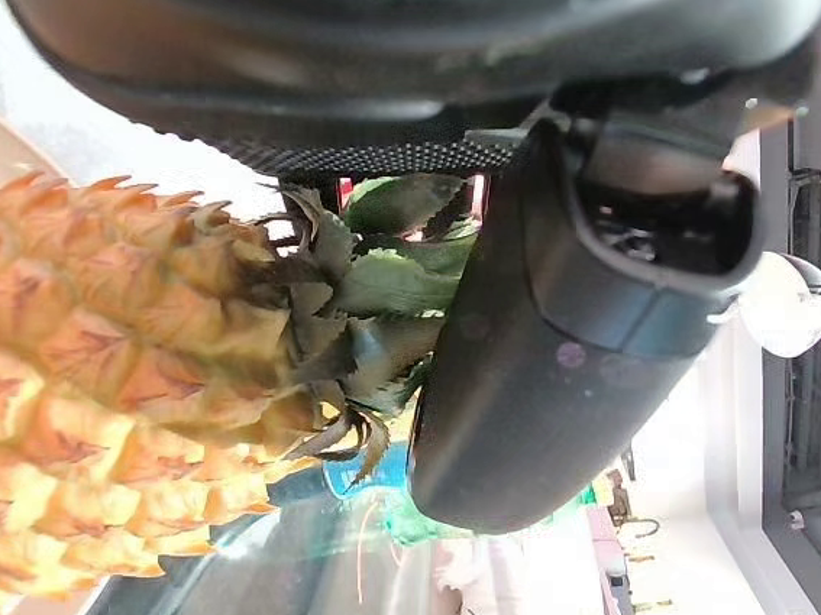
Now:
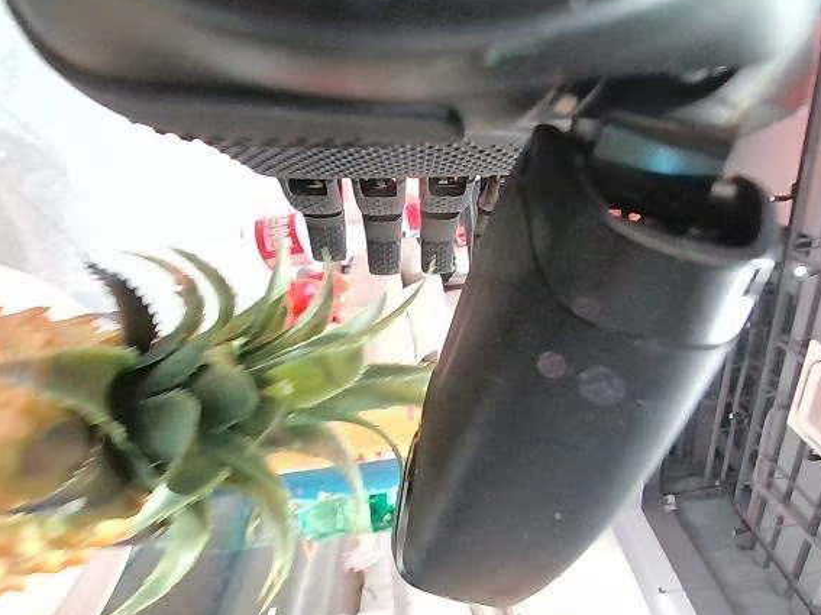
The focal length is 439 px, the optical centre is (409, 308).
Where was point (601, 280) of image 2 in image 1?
on the gripper
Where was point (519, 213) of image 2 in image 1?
on the gripper
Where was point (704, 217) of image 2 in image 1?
on the gripper
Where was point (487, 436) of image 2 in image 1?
on the gripper
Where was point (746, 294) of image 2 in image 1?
on the gripper
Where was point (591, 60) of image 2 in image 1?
on the gripper
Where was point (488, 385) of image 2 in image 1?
on the gripper
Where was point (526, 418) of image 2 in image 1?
on the gripper
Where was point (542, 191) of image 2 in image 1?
on the gripper
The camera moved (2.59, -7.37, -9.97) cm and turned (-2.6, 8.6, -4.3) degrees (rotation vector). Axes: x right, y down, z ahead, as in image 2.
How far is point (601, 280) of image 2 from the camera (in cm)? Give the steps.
In image 1: it moves with the camera, so can't triangulate
Depth by eye ≈ 5.0 cm
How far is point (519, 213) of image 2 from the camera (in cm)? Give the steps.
In image 1: it moves with the camera, so can't triangulate
Depth by eye ≈ 5.5 cm
